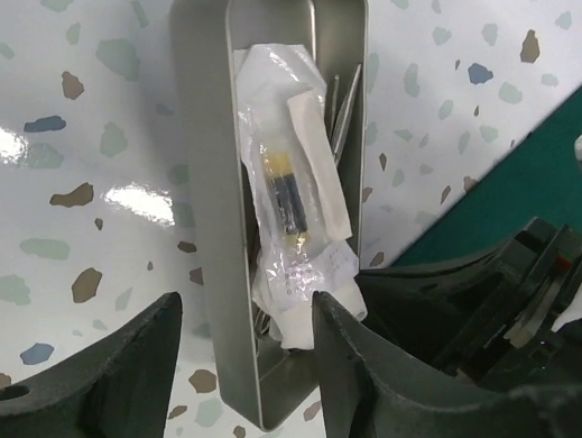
the surface at <199, 349> camera depth (cm): 25.5
the surface at <193, 181> camera depth (cm): 17.0
the surface at <67, 376> camera depth (cm): 7.7
the surface at <513, 7> camera depth (cm): 25.1
